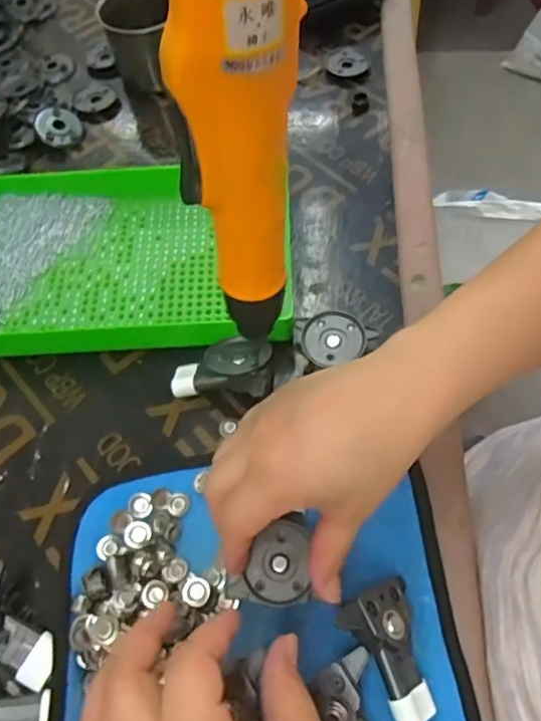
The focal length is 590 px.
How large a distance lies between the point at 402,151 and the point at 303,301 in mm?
169

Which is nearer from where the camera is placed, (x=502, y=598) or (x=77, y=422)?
(x=502, y=598)

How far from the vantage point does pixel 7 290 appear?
0.440 m

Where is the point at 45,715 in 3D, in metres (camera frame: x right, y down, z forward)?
(-0.115, 0.182, 0.316)

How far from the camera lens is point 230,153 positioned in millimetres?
212

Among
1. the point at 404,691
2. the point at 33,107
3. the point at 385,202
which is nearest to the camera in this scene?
the point at 404,691

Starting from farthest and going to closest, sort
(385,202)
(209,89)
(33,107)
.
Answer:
1. (33,107)
2. (385,202)
3. (209,89)

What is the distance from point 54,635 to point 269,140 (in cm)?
29.0

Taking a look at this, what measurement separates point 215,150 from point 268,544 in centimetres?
21.4

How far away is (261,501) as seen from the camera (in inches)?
10.87

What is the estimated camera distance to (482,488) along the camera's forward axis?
0.395 metres

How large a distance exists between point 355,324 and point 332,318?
0.053ft

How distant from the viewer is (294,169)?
1.614 ft

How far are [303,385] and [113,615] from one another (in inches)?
6.46

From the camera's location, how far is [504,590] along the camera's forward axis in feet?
1.002

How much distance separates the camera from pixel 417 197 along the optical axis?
457mm

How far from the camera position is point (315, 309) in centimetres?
43.2

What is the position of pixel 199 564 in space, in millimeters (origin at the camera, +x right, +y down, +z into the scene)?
(-41, 120, 353)

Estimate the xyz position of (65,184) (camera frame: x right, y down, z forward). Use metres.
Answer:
(-0.161, -0.140, 0.467)

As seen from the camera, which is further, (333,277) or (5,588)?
(333,277)

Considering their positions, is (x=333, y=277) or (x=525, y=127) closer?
(x=333, y=277)

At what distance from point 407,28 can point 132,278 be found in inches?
15.37

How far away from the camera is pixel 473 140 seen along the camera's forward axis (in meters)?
1.859
